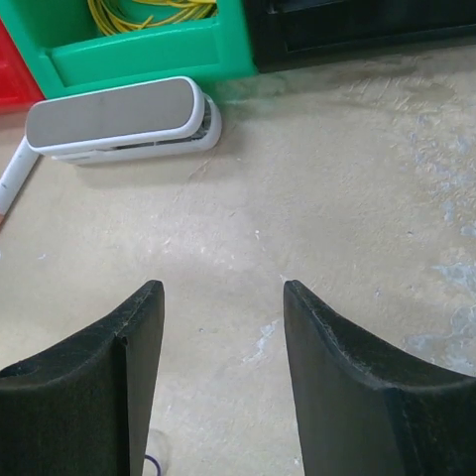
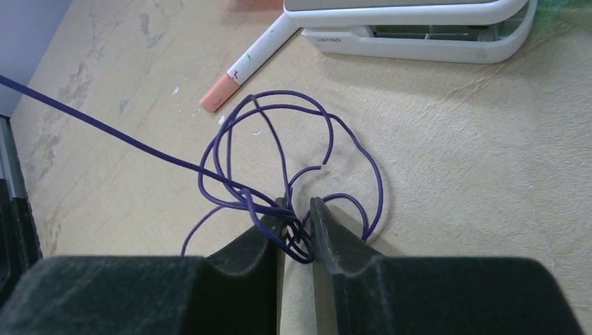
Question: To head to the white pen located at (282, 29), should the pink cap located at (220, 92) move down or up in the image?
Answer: up

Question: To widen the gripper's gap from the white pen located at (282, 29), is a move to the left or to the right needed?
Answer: right

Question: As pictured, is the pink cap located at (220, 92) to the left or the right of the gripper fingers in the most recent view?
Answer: left

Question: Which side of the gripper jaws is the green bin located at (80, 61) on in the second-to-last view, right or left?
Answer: left

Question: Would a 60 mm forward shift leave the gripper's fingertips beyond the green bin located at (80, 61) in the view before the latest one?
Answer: no

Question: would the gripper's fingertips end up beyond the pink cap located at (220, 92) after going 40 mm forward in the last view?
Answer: no

